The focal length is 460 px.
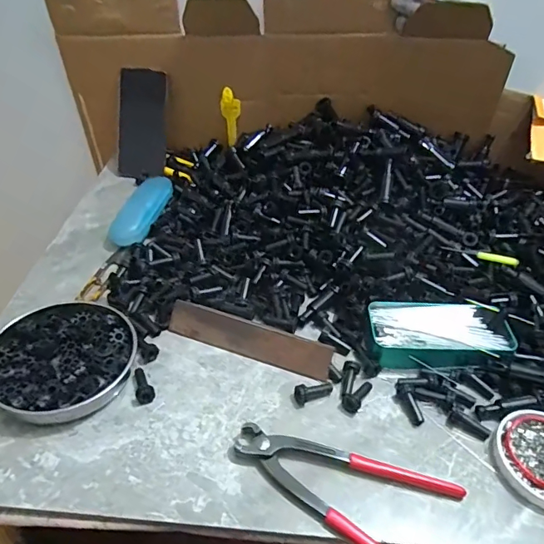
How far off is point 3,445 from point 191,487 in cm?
17.5

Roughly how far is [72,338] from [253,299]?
0.20 metres

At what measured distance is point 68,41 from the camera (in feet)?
2.44

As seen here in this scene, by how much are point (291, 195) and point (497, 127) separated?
428 mm

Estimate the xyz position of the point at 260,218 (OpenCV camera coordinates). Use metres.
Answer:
(-0.015, -0.073, 0.629)

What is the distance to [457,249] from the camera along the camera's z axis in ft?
1.94

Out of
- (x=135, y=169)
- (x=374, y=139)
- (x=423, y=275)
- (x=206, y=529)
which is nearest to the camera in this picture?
(x=206, y=529)

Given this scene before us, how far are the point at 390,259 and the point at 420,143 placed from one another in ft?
0.82

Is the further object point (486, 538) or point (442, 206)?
point (442, 206)

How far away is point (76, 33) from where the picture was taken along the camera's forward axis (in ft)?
2.43

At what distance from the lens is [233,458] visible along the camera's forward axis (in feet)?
1.36

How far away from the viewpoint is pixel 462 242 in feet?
1.98

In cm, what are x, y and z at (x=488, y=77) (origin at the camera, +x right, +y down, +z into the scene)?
(33.4, -29.9, 71.4)

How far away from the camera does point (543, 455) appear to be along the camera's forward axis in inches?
16.74

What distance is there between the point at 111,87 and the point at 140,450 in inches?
25.05

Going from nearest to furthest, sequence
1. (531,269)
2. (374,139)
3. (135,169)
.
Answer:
(531,269)
(374,139)
(135,169)

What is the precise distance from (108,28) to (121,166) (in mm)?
219

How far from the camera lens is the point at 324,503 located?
38.6 centimetres

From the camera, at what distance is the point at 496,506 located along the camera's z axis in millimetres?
398

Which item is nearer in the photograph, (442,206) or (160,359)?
(160,359)

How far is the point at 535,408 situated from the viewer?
457mm

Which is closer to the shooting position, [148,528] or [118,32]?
[148,528]

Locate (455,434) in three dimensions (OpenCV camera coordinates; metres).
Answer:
(0.178, 0.158, 0.449)
